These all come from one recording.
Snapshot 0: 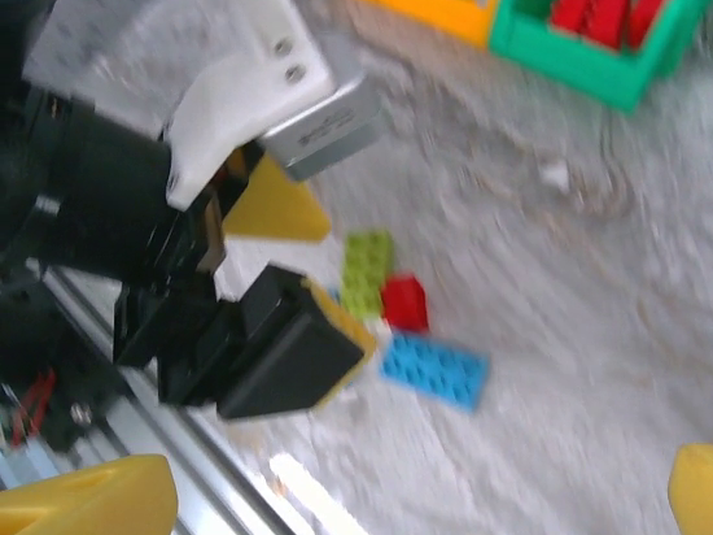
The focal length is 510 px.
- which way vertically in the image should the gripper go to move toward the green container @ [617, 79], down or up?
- Up.
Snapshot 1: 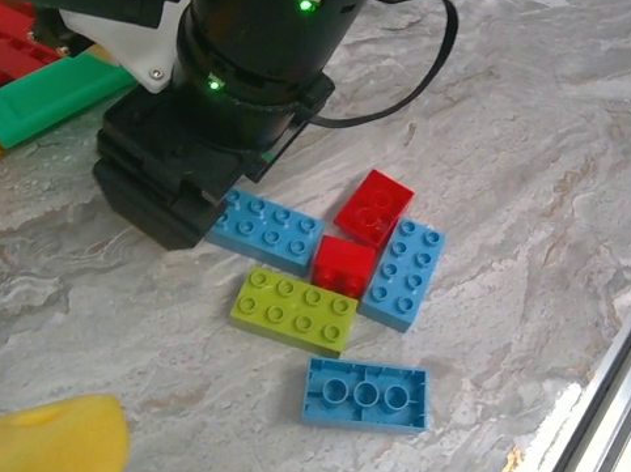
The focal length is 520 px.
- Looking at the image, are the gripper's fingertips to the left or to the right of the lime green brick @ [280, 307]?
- Right.
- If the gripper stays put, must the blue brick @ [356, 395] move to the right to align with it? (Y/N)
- Y.
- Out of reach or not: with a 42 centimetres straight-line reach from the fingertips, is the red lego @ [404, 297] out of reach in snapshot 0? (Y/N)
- N.
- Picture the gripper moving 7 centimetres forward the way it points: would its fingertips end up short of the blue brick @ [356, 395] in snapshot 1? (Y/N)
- Y.
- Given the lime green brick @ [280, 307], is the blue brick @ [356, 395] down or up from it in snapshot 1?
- Down.
